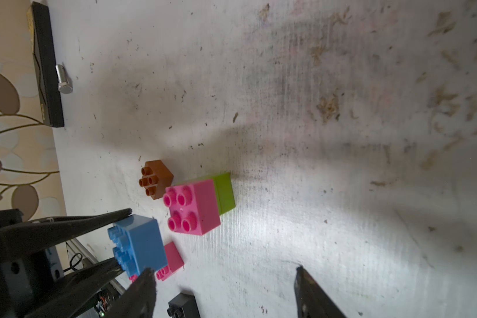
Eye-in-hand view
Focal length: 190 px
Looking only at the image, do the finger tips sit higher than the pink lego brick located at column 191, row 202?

No.

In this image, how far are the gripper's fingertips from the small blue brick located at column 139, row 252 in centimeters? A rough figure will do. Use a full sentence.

The Euclidean distance from the gripper fingertips to the small blue brick located at column 139, row 252 is 8 cm.

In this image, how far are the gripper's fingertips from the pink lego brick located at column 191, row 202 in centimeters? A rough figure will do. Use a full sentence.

The Euclidean distance from the gripper fingertips to the pink lego brick located at column 191, row 202 is 5 cm.

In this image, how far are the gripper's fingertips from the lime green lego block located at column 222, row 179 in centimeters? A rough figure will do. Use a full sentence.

The Euclidean distance from the gripper fingertips to the lime green lego block located at column 222, row 179 is 8 cm.

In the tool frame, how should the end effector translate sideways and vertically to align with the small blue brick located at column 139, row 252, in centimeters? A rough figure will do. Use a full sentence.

The alignment correction needed for the small blue brick located at column 139, row 252 in the gripper frame is 7 cm left and 3 cm down.

